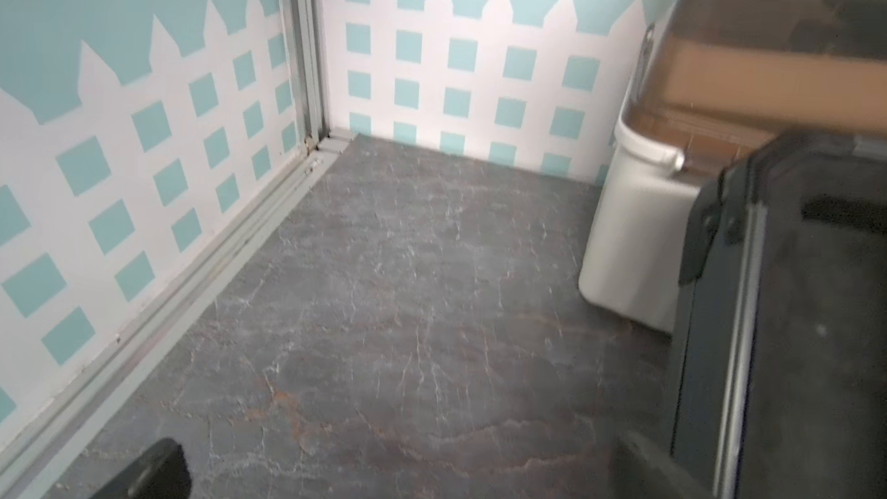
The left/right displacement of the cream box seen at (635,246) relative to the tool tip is 147 mm right.
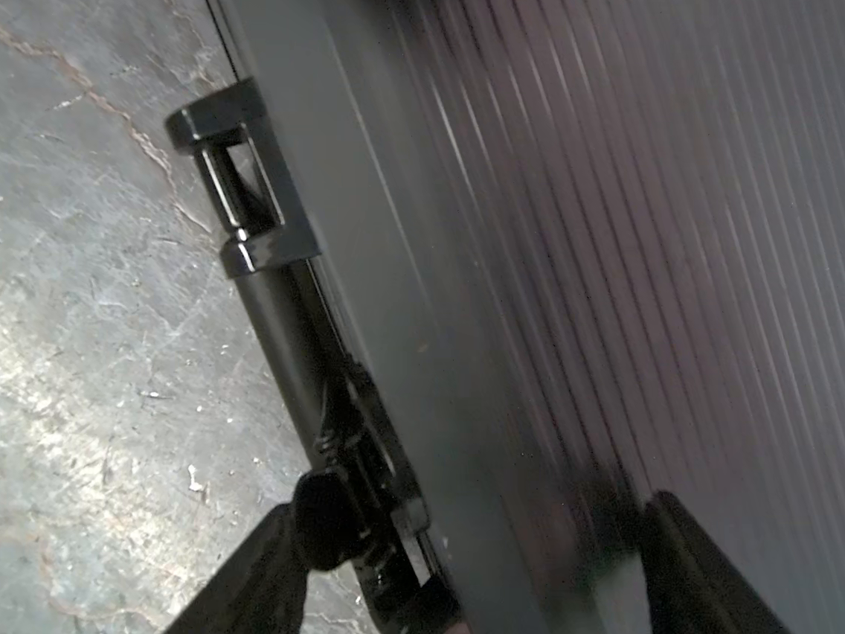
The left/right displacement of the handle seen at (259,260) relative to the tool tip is 44 mm left.
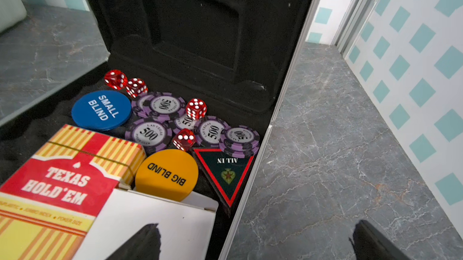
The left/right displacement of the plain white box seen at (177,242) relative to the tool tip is 49 mm left.
